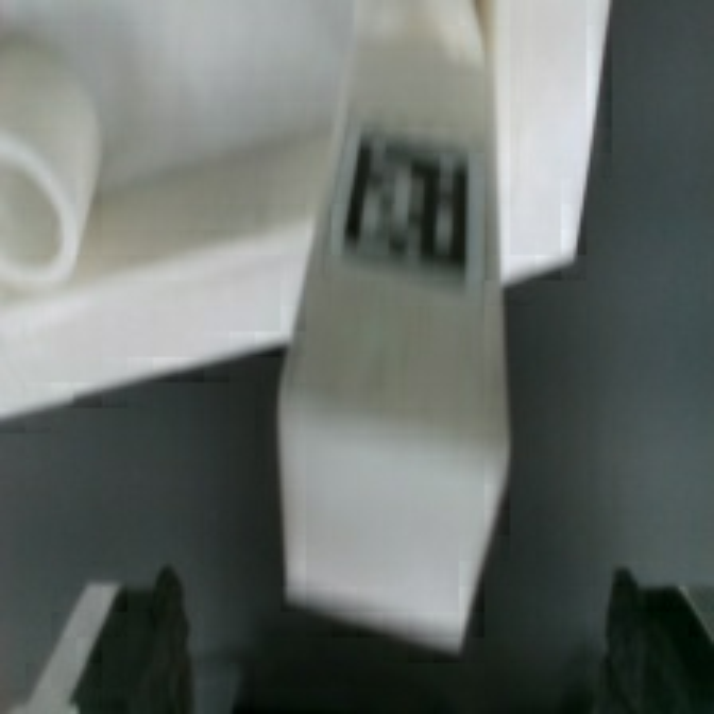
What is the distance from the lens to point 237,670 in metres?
0.368

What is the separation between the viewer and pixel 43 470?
0.249 metres

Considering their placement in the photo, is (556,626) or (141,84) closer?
(141,84)

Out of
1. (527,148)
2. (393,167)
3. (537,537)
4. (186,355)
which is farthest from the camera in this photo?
(537,537)

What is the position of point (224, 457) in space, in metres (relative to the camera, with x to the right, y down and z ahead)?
(-0.069, 0.030, 0.253)

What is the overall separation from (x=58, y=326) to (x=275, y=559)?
160mm

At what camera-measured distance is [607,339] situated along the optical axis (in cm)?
22.7

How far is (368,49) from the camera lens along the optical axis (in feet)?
0.366

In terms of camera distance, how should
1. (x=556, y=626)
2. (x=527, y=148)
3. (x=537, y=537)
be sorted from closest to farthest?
(x=527, y=148) < (x=537, y=537) < (x=556, y=626)

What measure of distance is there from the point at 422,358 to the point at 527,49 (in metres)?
0.078

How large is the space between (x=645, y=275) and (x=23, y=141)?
223mm

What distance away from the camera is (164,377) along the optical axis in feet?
0.735

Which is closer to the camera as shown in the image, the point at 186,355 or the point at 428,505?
the point at 428,505

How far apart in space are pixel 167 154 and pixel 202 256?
28mm

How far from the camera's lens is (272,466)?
0.258 metres

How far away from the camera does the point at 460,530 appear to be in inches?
2.97

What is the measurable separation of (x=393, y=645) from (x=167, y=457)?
7.35 inches

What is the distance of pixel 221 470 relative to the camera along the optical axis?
257mm

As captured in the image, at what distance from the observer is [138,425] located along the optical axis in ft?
0.781

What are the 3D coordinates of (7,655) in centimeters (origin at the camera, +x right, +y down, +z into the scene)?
(-23.9, 11.5, 33.9)

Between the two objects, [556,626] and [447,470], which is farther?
[556,626]

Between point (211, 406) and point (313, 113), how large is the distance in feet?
0.350

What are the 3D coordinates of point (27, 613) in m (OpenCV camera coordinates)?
(-0.209, 0.092, 0.314)
